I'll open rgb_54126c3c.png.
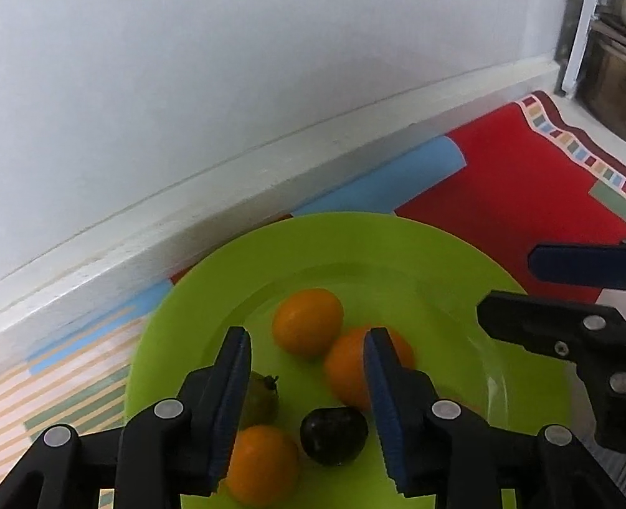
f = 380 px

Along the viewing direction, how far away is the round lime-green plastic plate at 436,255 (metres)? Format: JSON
{"result_m": 0.22}
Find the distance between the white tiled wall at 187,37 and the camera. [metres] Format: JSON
{"result_m": 0.15}
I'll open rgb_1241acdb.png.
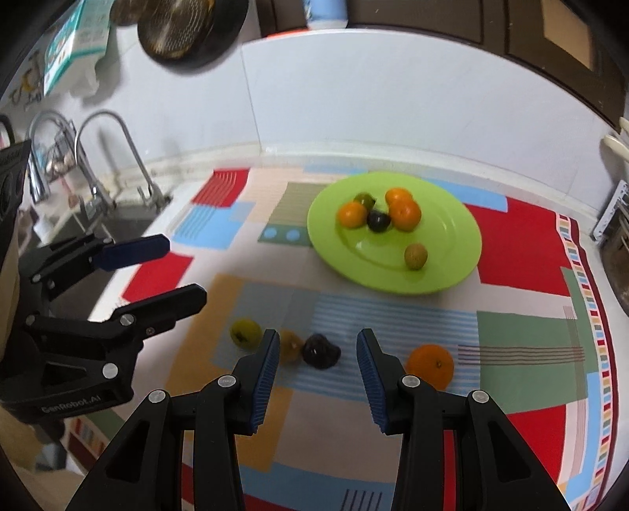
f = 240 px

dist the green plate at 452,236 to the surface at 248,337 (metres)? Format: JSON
{"result_m": 0.26}
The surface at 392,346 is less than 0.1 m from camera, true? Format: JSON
{"result": false}
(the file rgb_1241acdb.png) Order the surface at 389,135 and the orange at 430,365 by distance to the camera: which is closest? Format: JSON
{"result": "orange at 430,365"}
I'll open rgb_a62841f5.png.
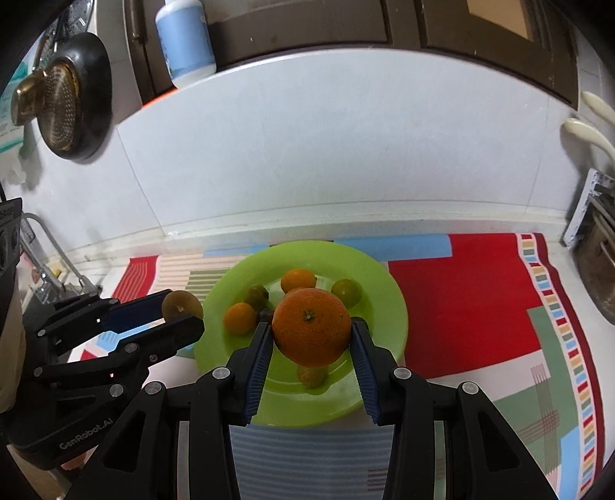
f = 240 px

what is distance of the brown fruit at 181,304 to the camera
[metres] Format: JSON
{"result_m": 0.13}
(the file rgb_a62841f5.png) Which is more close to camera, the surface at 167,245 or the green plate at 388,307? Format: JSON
{"result": "green plate at 388,307"}
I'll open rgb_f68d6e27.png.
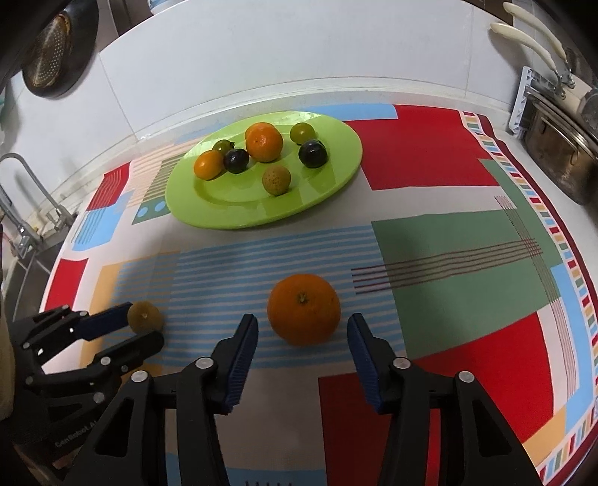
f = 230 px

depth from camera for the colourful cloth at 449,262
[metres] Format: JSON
{"result_m": 0.15}
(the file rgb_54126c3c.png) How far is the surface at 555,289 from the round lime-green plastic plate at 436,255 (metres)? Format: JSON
{"result_m": 0.09}
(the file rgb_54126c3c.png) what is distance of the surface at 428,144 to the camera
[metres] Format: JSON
{"result_m": 0.29}
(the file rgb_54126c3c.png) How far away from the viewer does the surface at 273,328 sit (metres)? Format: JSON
{"result_m": 0.18}
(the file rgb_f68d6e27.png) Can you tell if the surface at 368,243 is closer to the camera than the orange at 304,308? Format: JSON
{"result": false}
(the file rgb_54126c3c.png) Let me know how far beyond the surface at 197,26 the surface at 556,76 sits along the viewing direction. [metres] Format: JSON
{"result_m": 0.25}
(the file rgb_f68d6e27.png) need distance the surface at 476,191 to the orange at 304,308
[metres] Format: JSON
{"result_m": 0.22}
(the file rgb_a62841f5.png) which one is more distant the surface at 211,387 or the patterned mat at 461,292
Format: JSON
{"result": "patterned mat at 461,292"}
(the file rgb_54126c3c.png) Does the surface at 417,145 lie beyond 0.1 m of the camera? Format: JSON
{"result": true}
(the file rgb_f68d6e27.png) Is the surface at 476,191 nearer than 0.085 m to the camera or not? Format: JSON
{"result": false}
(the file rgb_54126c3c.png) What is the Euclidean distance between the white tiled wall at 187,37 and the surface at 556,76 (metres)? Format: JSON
{"result_m": 0.47}
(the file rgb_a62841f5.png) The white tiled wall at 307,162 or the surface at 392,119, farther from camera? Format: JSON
{"result": "white tiled wall at 307,162"}
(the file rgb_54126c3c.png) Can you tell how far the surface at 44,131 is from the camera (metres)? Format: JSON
{"result_m": 0.13}
